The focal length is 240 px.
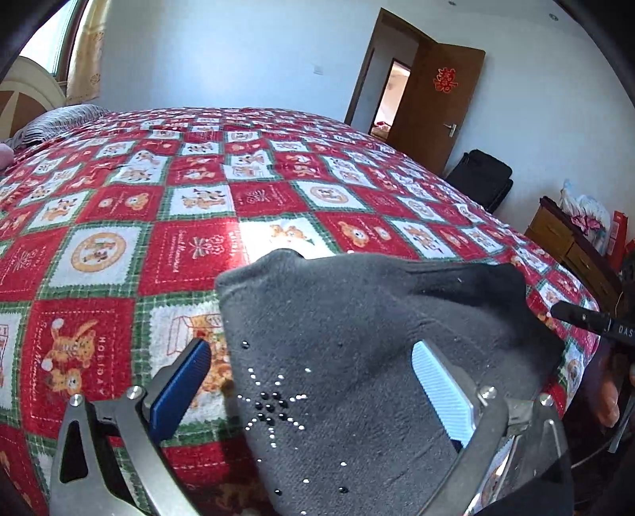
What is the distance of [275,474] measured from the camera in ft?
0.23

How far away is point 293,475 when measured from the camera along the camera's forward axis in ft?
0.23

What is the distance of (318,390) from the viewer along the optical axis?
0.09 meters

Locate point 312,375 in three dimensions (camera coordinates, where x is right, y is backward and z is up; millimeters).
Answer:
(1, -98, -45)

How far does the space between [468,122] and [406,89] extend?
0.99 meters

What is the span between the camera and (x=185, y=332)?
127 mm

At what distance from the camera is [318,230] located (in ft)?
0.80

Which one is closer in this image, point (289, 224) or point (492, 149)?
point (289, 224)

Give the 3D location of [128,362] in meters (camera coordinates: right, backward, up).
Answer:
(-0.099, -0.099, -0.050)

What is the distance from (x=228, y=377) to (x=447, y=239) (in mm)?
344

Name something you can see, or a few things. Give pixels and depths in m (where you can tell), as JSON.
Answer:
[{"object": "wooden dresser", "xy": [572, 246]}, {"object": "grey pants", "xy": [357, 337]}, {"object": "open wooden door", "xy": [433, 103], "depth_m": 1.972}, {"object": "black bag", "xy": [480, 175], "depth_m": 1.716}]

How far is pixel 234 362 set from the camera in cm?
10.8

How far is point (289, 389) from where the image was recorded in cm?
9.4

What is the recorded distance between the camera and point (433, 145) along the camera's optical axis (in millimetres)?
2154

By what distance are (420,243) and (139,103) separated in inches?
95.36

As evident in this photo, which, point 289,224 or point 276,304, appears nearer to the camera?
point 276,304

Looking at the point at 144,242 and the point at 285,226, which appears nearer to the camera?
the point at 144,242

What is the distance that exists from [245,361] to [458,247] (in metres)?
0.34
